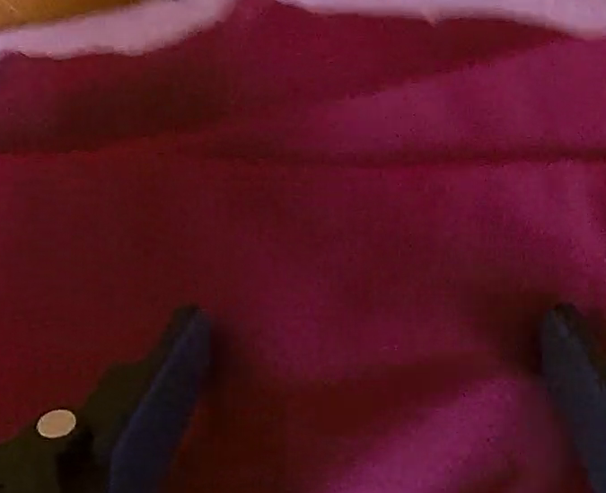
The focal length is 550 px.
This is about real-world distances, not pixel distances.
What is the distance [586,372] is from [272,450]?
0.069 m

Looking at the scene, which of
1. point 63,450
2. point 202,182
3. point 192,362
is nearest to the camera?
point 63,450

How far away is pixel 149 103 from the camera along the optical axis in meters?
0.197

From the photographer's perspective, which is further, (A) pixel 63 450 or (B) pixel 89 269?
(B) pixel 89 269

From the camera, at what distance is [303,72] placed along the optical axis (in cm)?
17.8

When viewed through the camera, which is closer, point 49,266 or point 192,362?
point 192,362

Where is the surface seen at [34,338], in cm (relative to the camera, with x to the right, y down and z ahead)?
(-7.7, 2.8, 14.6)

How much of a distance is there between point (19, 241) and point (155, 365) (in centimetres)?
8.8

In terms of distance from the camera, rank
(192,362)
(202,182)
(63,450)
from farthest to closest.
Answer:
(202,182) > (192,362) > (63,450)

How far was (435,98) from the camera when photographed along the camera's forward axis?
0.146m

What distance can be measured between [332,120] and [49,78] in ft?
0.454

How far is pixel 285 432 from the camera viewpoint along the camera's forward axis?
0.122 m

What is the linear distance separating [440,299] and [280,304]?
3.8cm

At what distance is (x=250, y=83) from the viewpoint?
18.0 cm

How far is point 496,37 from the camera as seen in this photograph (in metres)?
0.174

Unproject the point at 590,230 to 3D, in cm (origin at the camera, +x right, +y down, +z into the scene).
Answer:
(6.9, -0.2, 12.1)

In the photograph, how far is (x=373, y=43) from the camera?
180 mm

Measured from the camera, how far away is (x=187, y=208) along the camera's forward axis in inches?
5.81

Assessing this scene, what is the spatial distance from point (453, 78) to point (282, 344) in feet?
0.281

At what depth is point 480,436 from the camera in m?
0.112

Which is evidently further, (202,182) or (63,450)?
(202,182)

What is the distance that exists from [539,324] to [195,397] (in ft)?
0.253

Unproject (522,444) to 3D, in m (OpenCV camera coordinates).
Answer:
(0.046, 0.045, 0.110)
